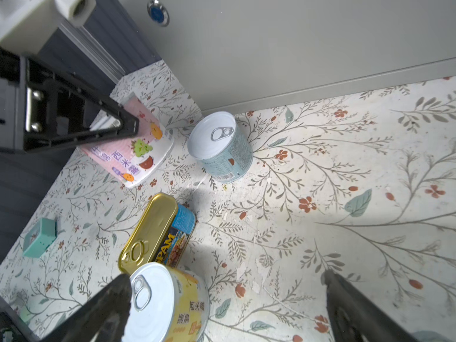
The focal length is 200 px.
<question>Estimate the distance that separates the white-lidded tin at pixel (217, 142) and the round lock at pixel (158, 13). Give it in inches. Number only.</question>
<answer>6.4</answer>
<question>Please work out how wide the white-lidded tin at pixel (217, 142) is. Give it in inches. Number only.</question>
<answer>2.7</answer>
